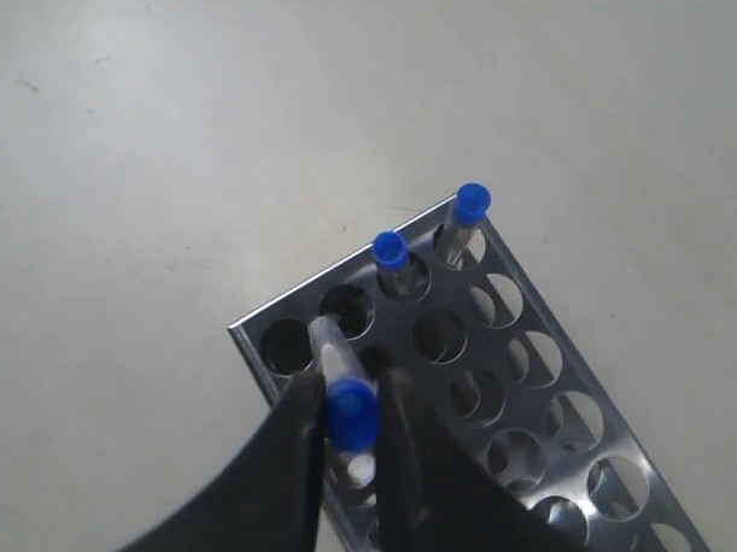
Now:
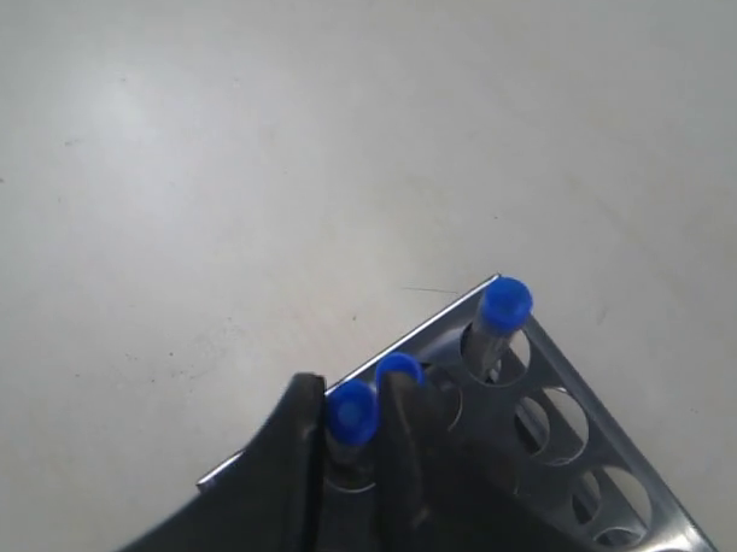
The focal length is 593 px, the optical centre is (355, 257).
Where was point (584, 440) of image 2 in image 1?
[518, 312]
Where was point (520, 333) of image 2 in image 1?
[478, 232]
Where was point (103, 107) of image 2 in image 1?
[127, 30]
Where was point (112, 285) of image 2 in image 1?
[137, 188]
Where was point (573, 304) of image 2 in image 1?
[522, 228]
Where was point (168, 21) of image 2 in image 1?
out of view
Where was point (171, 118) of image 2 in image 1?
[190, 45]
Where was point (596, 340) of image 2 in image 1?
[538, 257]
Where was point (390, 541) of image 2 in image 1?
on the gripper
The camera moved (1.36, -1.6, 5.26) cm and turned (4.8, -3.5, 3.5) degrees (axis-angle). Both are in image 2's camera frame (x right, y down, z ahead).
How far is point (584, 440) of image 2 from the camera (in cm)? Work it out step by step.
Match in image 1: (518, 312)
Lens distortion: small
Corrected for the turn = (518, 312) rotated by (-4.8, 3.5, -3.5) degrees = (564, 353)
Shift in y = 353 - 440 = -87 px
Pixels from centre = 353 - 257 = 96 px
Depth = (focal length · move down - pixels from centre · move ahead) / shift = (593 · (-1.6) - 96 · 5.26) / (-87) = (-948.8 - 504.96) / (-87) = -1453.76 / (-87) = 16.7 cm
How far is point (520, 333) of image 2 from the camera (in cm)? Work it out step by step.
Match in image 1: (478, 232)
Lens distortion: small
Corrected for the turn = (478, 232) rotated by (-4.8, 3.5, -3.5) degrees = (516, 273)
Shift in y = 273 - 333 = -60 px
Pixels from centre = 273 - 257 = 16 px
Depth = (focal length · move down - pixels from centre · move ahead) / shift = (593 · (-1.6) - 16 · 5.26) / (-60) = (-948.8 - 84.16) / (-60) = -1032.96 / (-60) = 17.2 cm
